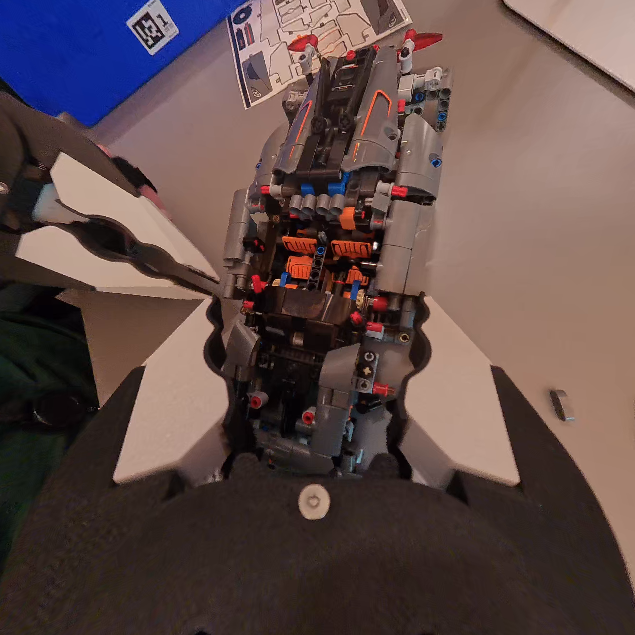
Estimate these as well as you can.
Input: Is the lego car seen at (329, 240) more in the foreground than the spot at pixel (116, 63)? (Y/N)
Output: Y
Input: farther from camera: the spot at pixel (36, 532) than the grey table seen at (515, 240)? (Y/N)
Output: N
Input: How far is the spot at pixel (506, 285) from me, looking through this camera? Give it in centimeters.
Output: 16.1 centimeters
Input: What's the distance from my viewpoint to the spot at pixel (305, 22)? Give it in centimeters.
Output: 26.1 centimeters
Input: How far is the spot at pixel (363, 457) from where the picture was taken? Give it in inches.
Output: 6.4 inches
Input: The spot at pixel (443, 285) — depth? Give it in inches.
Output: 6.8 inches
